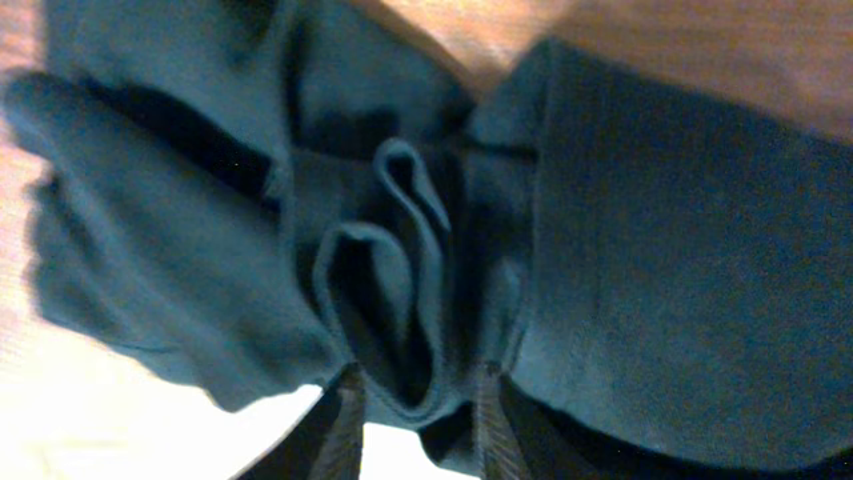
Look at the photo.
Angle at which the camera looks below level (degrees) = 70 degrees
